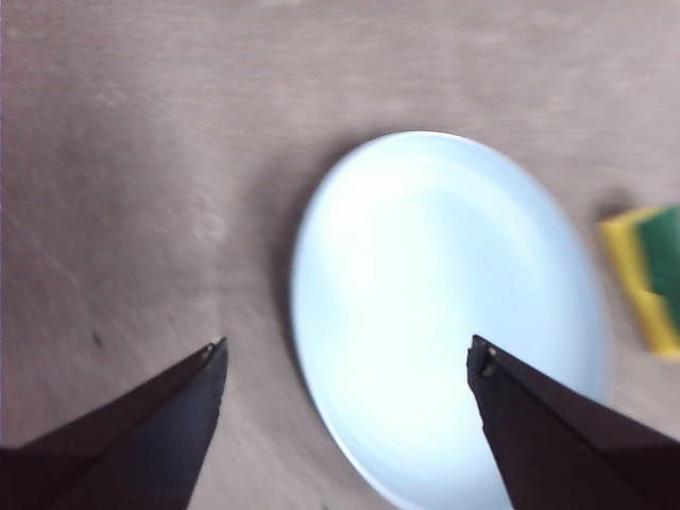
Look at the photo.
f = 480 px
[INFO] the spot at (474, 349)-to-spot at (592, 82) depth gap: 286 mm.
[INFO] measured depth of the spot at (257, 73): 269 mm.
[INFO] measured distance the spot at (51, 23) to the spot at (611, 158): 395 mm.
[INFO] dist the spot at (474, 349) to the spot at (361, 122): 194 mm.
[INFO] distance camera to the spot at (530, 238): 314 mm.
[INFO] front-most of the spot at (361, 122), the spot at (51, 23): The spot at (51, 23).
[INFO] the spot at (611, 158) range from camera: 397 mm.
